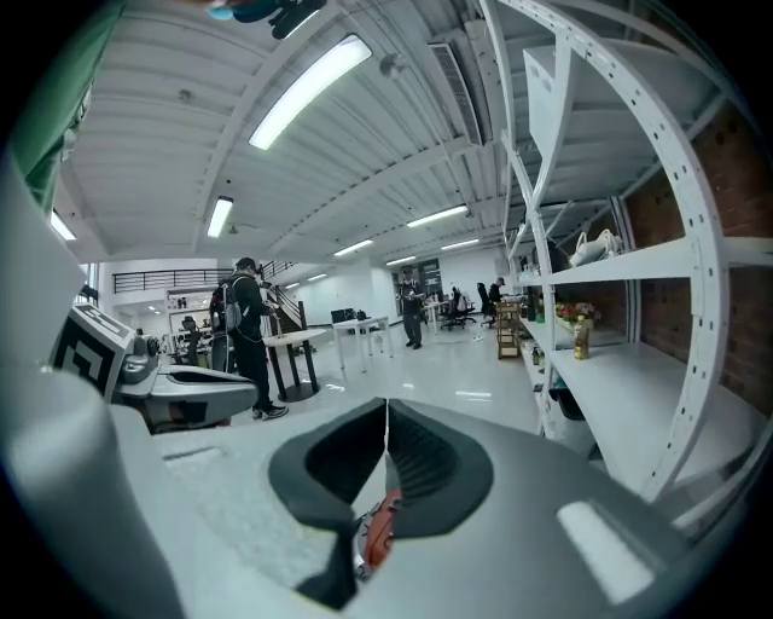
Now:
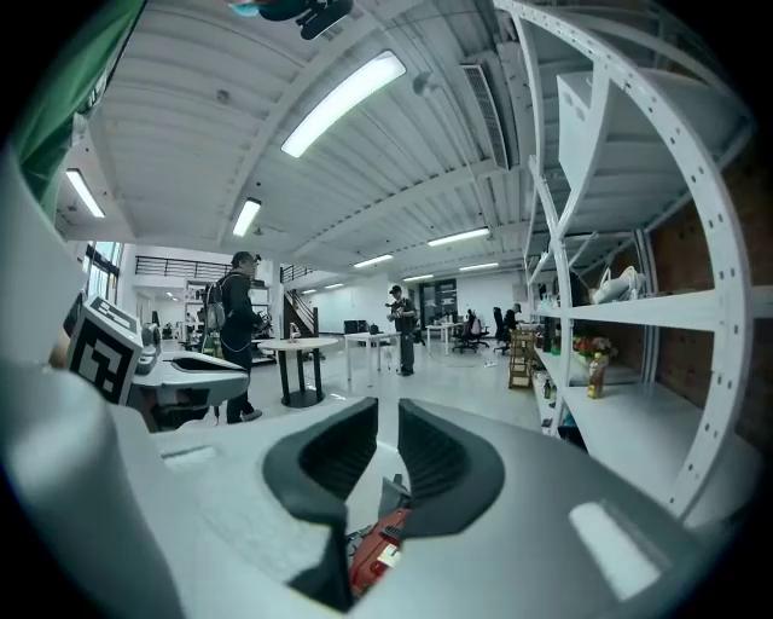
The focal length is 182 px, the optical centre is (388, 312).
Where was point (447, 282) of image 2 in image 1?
[430, 262]
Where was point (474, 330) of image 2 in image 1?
[460, 307]
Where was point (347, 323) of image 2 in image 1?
[334, 313]
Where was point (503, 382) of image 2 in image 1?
[492, 354]
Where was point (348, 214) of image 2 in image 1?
[323, 202]
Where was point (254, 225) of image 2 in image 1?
[228, 224]
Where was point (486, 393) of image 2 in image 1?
[476, 366]
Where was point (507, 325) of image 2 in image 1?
[492, 299]
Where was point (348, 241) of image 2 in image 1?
[326, 229]
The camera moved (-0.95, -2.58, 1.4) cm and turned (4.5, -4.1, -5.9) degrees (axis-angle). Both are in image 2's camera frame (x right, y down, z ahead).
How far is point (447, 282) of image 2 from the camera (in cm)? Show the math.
Match in image 1: (430, 262)
Lens distortion: small
Corrected for the turn = (430, 262) rotated by (-4.5, 4.1, 5.9) degrees = (447, 281)
Shift in y = 281 - 282 = -1 px, too small to triangulate
Depth ≈ 494.4 cm
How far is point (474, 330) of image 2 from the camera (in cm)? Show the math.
Match in image 1: (460, 307)
Lens distortion: small
Corrected for the turn = (460, 307) rotated by (-4.5, 4.1, 5.9) degrees = (475, 330)
Shift in x = 475 - 474 = 1 px, too small to triangulate
Depth ≈ 454.4 cm
